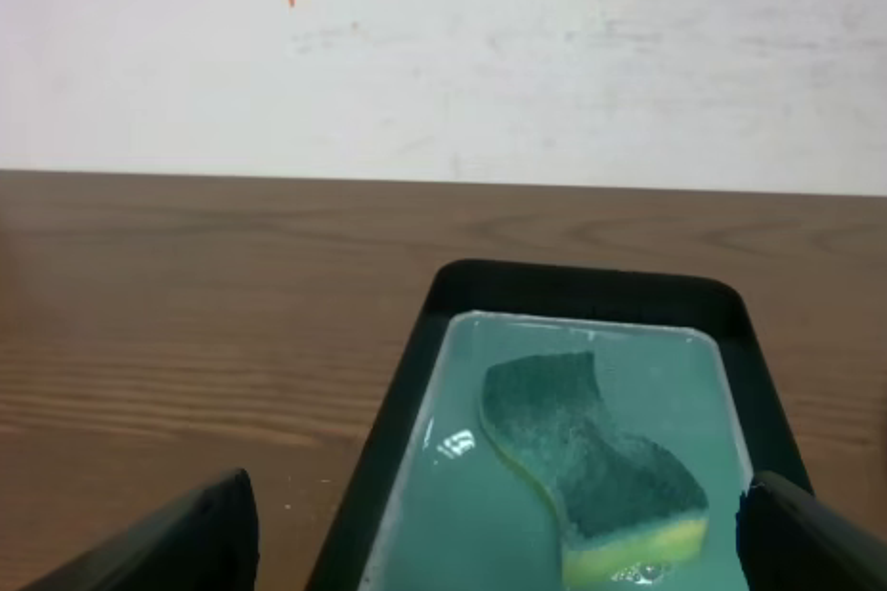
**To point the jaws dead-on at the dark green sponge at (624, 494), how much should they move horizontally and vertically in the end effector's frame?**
5.6 cm right, then 13.6 cm down.

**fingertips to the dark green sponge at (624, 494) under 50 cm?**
Yes.

